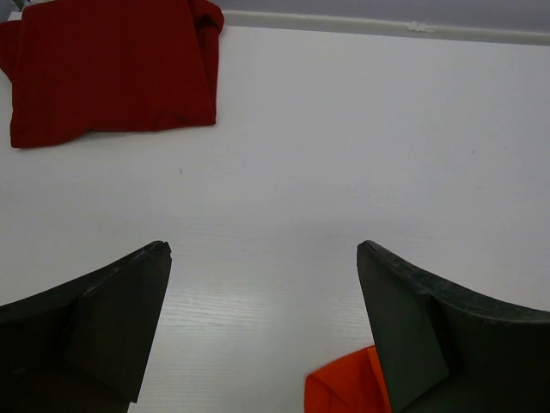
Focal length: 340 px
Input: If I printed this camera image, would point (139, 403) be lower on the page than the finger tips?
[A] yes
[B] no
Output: [A] yes
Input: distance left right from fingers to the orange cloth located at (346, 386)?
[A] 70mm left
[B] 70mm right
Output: [B] 70mm right
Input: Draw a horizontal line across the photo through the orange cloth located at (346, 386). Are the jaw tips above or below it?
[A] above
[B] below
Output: [A] above
